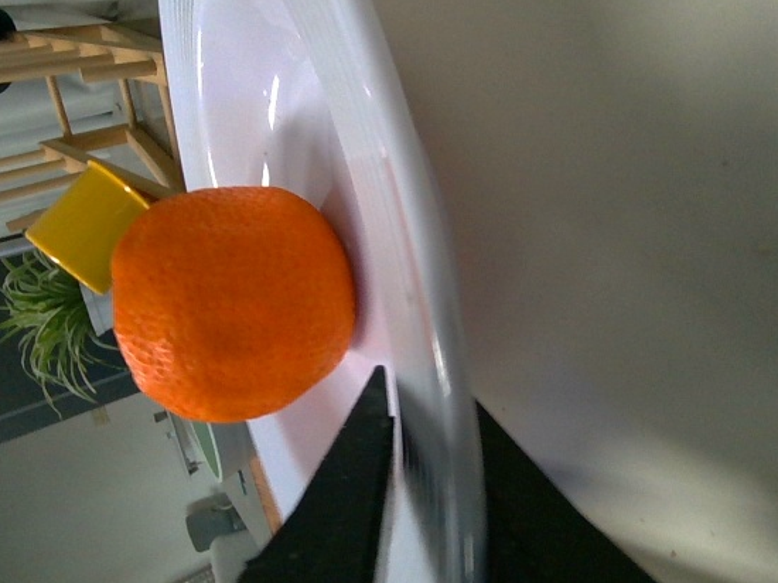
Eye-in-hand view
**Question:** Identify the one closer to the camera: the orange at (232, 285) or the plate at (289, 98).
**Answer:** The orange is nearer the lens.

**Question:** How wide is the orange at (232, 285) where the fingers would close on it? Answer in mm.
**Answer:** Somewhere near 63mm.

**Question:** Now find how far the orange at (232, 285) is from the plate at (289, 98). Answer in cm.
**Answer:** My estimate is 6.3cm.

